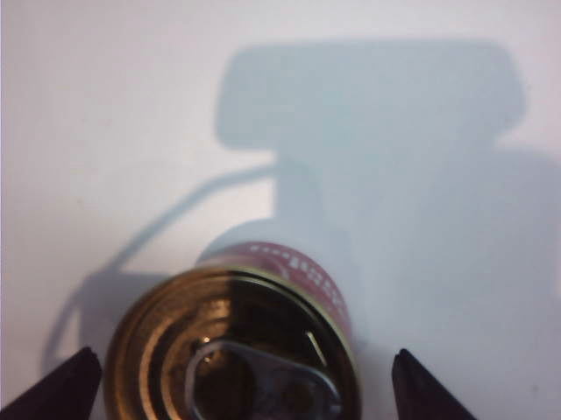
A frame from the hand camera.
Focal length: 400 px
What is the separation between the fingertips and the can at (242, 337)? about 1.7 centimetres
